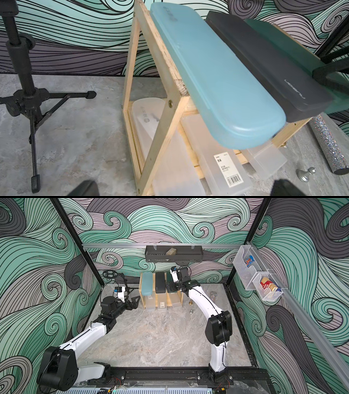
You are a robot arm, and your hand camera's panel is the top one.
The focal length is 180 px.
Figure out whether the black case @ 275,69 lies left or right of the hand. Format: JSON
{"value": "right"}
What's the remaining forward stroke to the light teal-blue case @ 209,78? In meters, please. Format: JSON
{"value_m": 0.096}
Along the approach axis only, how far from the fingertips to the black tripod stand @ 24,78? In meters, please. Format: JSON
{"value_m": 0.162}
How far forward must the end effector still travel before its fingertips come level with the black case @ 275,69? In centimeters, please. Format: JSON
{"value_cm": 15.2}
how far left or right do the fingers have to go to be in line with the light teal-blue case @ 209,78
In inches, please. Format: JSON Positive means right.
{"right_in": 0.9}
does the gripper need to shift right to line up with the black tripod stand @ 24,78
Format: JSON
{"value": false}
